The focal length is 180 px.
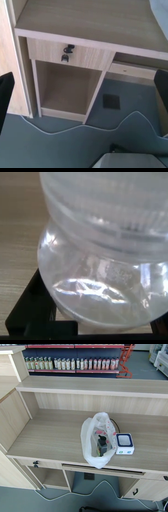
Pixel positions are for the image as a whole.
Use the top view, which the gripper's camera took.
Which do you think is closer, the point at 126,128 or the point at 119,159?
the point at 119,159

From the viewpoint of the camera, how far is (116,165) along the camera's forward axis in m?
0.822

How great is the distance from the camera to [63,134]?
1100 mm

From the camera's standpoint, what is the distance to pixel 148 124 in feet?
4.039

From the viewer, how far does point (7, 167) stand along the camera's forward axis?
0.944 m

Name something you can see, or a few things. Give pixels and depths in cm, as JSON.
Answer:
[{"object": "open cubby", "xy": [66, 90], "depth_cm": 112.6}]

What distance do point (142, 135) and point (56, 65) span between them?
2.338 ft

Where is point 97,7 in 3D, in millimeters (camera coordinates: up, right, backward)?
(274, 48, -664)

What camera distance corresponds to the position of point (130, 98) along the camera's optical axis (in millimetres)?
1319

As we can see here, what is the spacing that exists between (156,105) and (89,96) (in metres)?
0.581

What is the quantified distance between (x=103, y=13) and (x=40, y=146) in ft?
2.600

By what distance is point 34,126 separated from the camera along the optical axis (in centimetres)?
109.5

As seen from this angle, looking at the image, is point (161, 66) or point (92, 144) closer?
point (161, 66)

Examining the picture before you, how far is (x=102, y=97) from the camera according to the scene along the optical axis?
1.270 metres

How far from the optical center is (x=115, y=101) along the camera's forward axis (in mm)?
1273

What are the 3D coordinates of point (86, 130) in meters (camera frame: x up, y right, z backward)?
(-0.292, 0.014, -1.135)

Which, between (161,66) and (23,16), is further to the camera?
(161,66)

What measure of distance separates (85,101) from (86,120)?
0.146m
